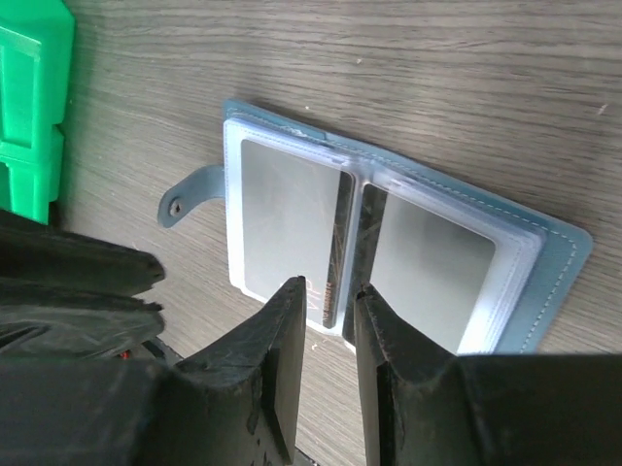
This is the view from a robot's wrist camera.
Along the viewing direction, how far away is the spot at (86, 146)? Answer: 34.1 centimetres.
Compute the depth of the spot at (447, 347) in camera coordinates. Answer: 16.4 centimetres.
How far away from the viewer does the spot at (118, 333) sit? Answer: 14.9 centimetres.
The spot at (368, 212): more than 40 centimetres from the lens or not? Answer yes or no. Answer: No.
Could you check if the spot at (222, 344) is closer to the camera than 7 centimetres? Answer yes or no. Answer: No.
